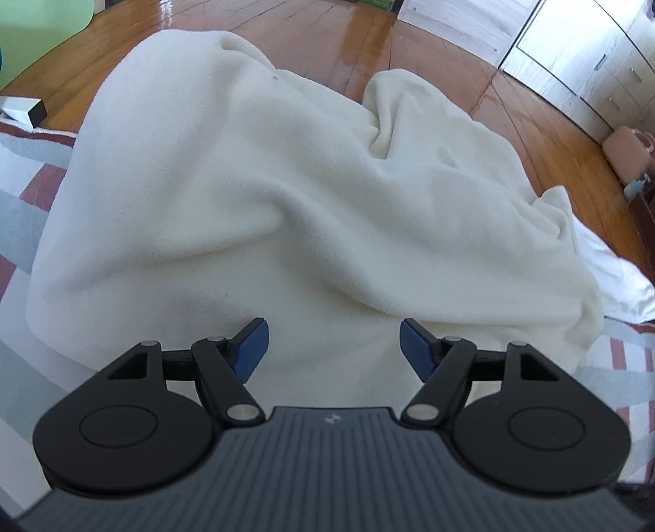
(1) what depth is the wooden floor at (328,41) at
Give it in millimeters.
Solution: 494 millimeters
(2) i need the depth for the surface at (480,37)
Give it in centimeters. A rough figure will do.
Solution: 80 centimeters
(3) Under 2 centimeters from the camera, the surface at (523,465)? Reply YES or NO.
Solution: NO
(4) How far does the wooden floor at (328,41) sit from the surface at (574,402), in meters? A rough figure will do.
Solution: 0.66 meters
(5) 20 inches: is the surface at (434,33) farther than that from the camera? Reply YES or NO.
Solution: YES
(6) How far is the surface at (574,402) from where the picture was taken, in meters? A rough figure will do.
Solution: 0.05 meters
